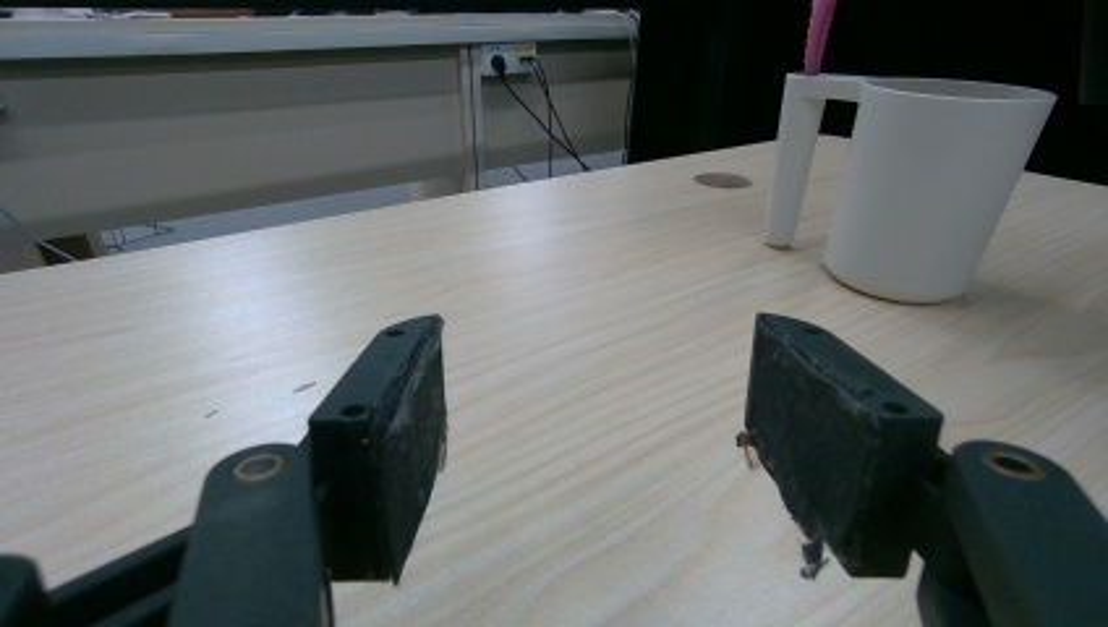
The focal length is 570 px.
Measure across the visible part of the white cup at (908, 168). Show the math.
Real size ≈ 11.8 cm
Endpoints: (891, 298), (921, 78)
Size in pixels = √((921 − 891)² + (298 − 78)²) = 222 px
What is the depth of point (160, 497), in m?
0.172
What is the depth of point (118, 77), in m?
1.123
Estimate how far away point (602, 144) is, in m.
1.790
